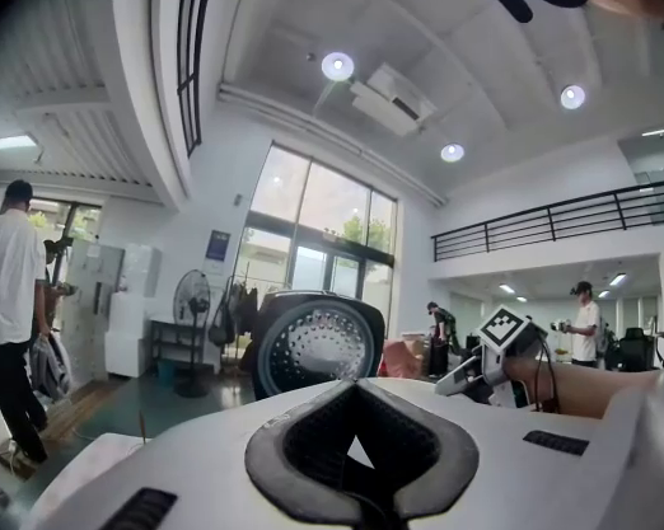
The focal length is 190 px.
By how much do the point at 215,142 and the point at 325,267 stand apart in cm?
313.2

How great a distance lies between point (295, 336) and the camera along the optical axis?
12.71 inches

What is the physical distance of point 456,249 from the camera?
4.546 m

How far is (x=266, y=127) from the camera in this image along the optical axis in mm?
3515

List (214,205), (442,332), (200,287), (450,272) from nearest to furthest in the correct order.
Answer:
(200,287), (214,205), (442,332), (450,272)

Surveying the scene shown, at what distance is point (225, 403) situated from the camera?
169.1cm

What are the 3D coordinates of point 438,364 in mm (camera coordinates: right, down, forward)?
(2096, 1956, 3171)

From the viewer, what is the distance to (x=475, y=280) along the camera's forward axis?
4.373 meters

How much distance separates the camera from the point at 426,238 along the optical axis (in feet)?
16.965

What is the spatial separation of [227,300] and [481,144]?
21.619 ft

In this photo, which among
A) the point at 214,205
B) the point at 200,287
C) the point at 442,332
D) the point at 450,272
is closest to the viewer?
the point at 200,287

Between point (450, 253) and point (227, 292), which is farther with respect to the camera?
point (450, 253)

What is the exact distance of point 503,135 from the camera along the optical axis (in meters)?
3.248

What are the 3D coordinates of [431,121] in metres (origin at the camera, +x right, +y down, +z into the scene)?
(2.278, -3.529, 3.750)

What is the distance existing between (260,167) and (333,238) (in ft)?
6.520

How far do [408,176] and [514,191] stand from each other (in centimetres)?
263.6

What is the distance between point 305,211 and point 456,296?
538.9cm

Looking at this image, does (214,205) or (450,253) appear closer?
(214,205)

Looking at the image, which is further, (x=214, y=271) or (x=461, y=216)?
(x=461, y=216)

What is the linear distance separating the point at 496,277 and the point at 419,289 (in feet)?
6.816

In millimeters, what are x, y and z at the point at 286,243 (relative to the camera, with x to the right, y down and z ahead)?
(-845, -410, 3603)

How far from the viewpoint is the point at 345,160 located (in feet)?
13.773

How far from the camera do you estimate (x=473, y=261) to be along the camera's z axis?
3.934m
